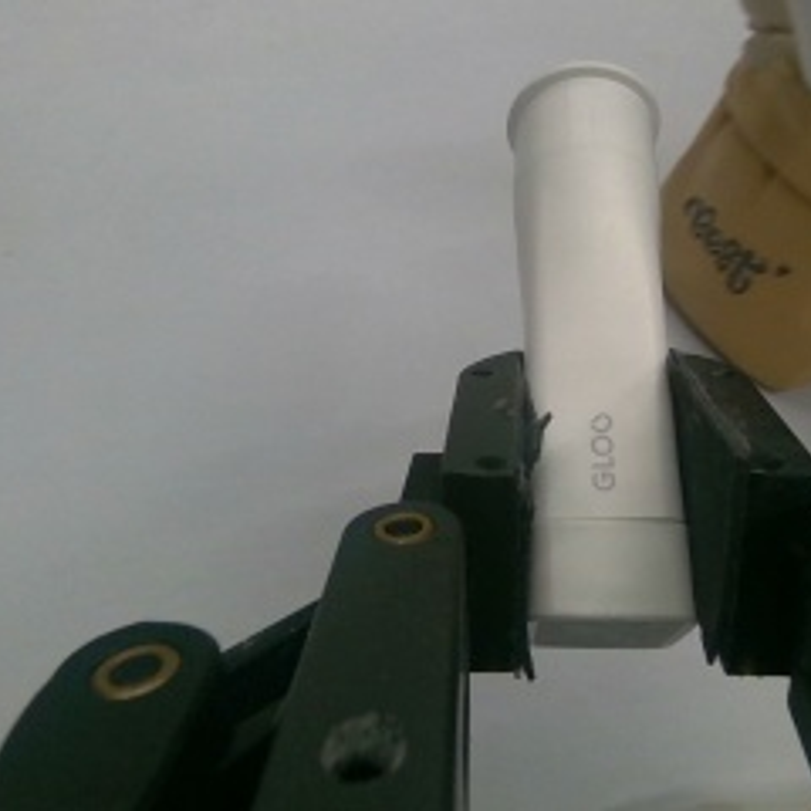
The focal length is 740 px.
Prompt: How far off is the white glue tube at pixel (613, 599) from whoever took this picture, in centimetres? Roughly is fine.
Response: 8 centimetres.

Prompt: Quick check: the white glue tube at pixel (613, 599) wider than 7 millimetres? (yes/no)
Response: yes

